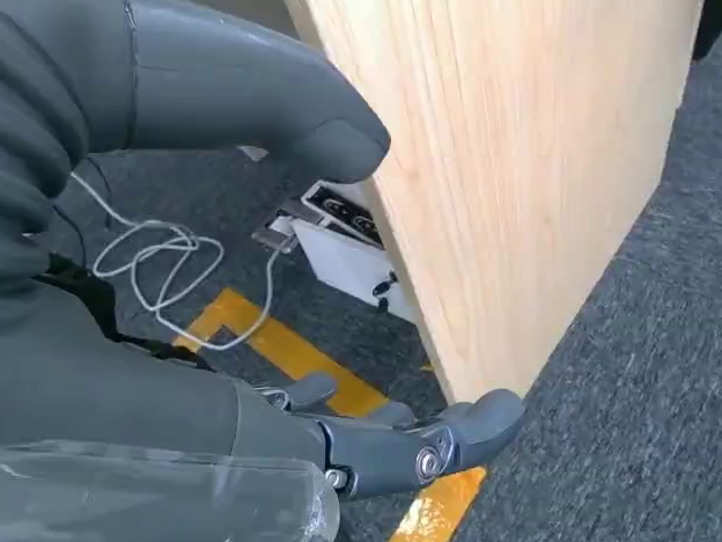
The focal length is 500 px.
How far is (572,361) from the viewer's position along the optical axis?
2.110ft

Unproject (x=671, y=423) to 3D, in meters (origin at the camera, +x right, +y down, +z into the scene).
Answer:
(0.365, 0.179, 0.562)

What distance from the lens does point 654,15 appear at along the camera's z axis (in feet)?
1.555

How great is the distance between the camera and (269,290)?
85.2cm

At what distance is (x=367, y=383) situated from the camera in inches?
27.61

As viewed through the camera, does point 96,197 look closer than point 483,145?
No

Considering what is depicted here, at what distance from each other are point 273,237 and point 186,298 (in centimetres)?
18.6

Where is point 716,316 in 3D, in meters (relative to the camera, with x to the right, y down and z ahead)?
(0.460, 0.059, 0.615)

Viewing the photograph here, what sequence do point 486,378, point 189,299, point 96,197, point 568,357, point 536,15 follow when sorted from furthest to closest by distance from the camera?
1. point 96,197
2. point 189,299
3. point 568,357
4. point 486,378
5. point 536,15

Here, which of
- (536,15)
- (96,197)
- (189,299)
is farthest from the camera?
(96,197)

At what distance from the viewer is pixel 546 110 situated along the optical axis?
38.3cm

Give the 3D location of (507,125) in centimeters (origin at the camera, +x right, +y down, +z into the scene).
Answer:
(10.4, -10.3, 34.8)

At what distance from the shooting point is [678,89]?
63.5cm

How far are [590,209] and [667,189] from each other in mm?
300

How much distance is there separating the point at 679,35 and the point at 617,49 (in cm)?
19.3

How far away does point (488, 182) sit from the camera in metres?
0.360

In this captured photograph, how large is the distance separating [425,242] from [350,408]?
0.419 metres

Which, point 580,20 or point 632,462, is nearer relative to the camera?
point 580,20

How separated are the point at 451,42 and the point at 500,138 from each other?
9.6 cm

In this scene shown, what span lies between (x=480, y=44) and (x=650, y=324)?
511mm

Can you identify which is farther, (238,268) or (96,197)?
(96,197)

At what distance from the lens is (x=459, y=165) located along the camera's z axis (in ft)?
1.064

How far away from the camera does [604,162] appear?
0.528 m
